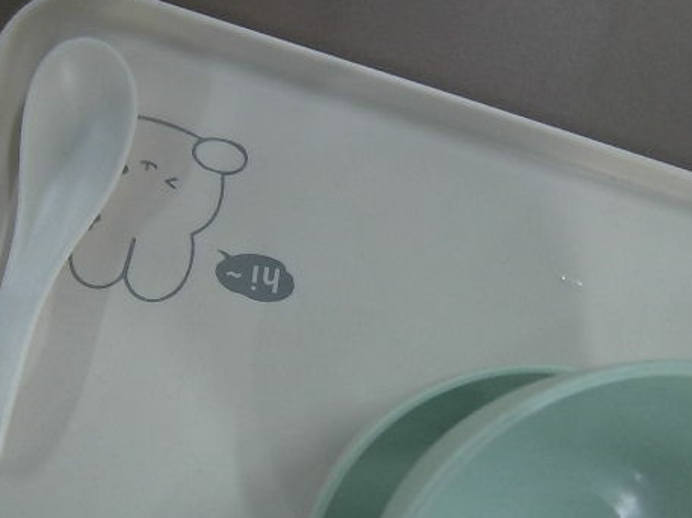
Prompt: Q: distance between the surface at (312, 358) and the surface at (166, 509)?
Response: Best guess: 7.5 centimetres.

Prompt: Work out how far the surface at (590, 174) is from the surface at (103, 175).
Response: My estimate is 17.3 centimetres.

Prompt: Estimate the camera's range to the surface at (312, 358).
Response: The depth is 25.2 centimetres.

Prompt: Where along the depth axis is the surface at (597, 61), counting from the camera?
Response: 26.8 centimetres, roughly.

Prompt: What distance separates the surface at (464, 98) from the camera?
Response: Roughly 25.7 centimetres from the viewpoint.

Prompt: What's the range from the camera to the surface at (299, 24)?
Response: The camera is 25.3 centimetres from the surface at (299, 24).

